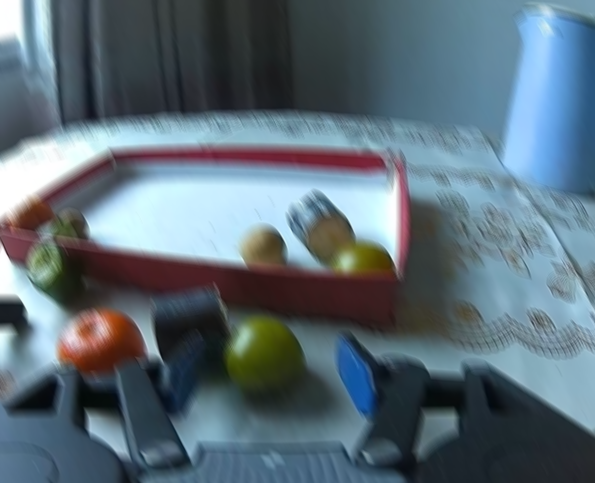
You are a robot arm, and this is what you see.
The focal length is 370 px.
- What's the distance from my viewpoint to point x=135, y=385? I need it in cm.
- 7.7 cm
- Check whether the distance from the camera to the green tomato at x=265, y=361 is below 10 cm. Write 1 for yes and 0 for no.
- 0
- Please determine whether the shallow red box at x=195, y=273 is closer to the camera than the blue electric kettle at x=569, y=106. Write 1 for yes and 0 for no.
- 1
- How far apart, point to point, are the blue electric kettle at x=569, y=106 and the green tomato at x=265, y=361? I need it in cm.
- 44.0 cm
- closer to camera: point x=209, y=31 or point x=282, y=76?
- point x=209, y=31
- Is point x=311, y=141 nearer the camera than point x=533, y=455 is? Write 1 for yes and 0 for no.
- 0
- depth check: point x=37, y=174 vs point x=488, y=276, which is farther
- point x=37, y=174
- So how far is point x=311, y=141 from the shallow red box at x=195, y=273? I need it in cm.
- 34.9 cm
